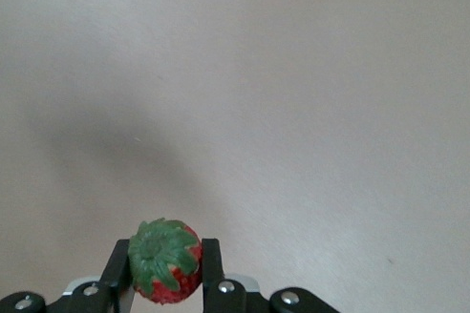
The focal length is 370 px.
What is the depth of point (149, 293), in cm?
13.6
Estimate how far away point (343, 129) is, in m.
0.312
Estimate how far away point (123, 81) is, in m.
0.327
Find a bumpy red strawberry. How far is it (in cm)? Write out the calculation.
Position in the image: (164, 253)
Edges: (160, 218), (173, 302)
Span in pixels = √((173 − 160)² + (302 − 218)²) = 85 px
Physical span ≈ 3.2 cm
Depth = focal length × physical span ÷ span in pixels = 370 × 3.2 ÷ 85 = 13.9 cm
